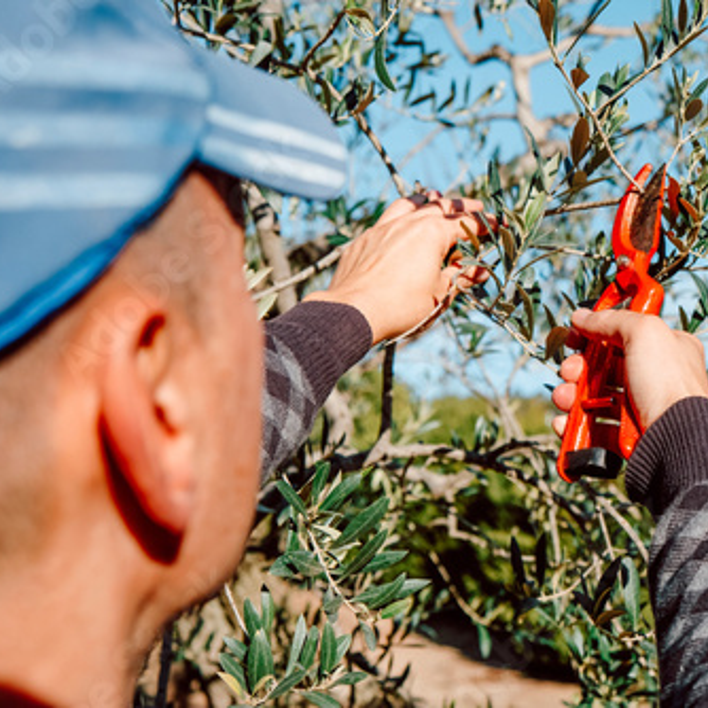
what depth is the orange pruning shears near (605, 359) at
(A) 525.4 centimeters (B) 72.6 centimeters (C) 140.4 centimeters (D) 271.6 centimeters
(B)
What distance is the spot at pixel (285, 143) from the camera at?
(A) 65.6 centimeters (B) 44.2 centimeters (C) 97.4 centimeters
(B)
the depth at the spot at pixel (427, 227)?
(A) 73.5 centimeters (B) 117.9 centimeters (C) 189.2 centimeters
(A)
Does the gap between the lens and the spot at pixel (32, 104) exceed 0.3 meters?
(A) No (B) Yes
(B)
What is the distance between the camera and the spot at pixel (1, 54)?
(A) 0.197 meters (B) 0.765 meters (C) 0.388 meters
(C)
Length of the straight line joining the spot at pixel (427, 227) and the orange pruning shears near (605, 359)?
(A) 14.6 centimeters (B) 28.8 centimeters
(A)
